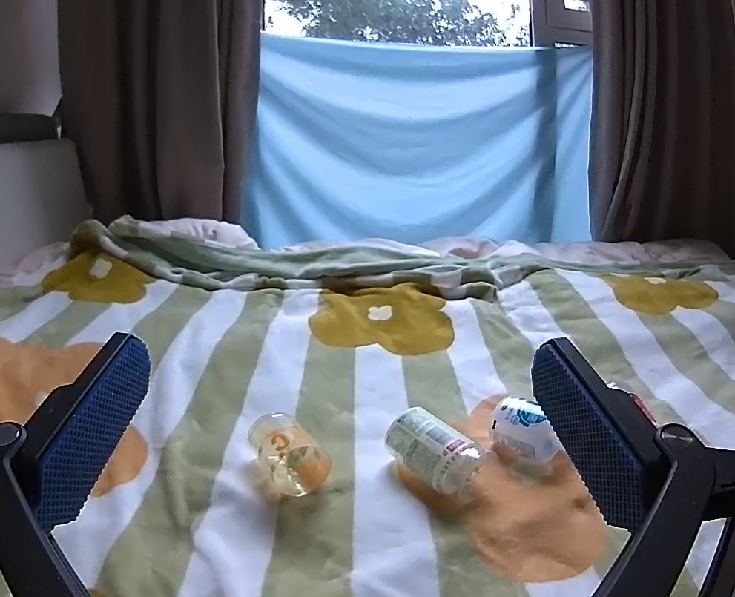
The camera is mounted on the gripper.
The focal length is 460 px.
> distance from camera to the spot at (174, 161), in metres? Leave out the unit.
1.051
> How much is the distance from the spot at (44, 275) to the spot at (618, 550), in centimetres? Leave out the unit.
94.7
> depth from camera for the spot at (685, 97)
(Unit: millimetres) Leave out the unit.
1071
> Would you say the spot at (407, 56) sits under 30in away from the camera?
no
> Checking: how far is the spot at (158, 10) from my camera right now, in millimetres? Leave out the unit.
915
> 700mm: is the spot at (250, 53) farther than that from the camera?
yes
